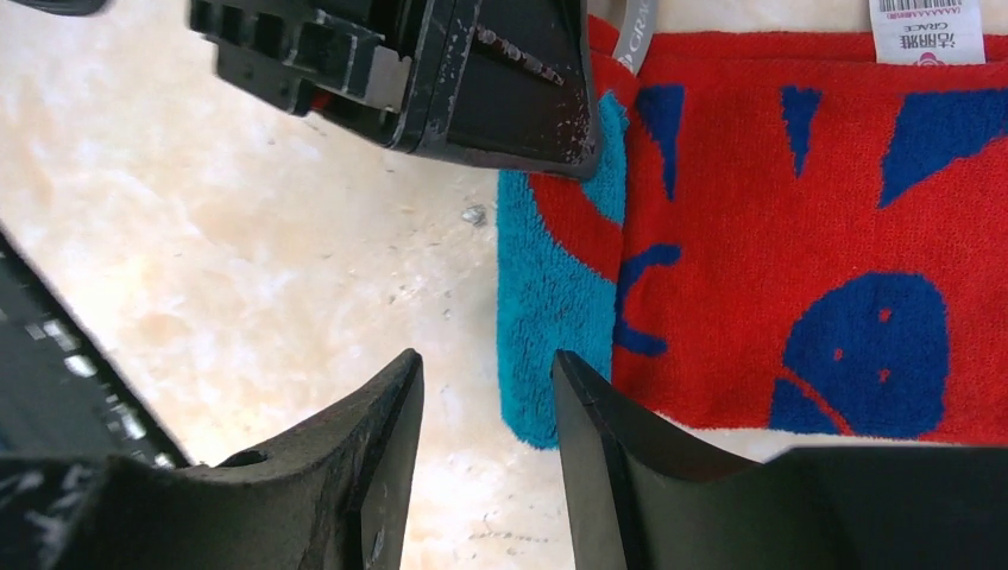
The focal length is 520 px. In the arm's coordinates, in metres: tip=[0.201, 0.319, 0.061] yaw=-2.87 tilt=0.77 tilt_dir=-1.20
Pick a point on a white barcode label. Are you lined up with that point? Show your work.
White barcode label: at (928, 30)
Going straight down, the gripper lands at: (499, 342)
Gap right in the image ≈ 0.137 m
Gap up in the image ≈ 0.102 m
Image right, in the arm's axes = (cos(yaw), sin(yaw)) = (cos(-2.87), sin(-2.87)) = (-0.963, -0.268)
Image up, in the arm's axes = (-sin(yaw), cos(yaw)) = (0.268, -0.963)
Move = gap right × image right + gap up × image up = 0.137 × (-0.963, -0.268) + 0.102 × (0.268, -0.963) = (-0.105, -0.135) m
Target = tip + move = (0.201, 0.319) + (-0.105, -0.135) = (0.096, 0.184) m
Distance to move = √((-0.105)² + (-0.135)²) = 0.171 m
Lined up (within 0.02 m)? 0.171 ≥ 0.02, so no
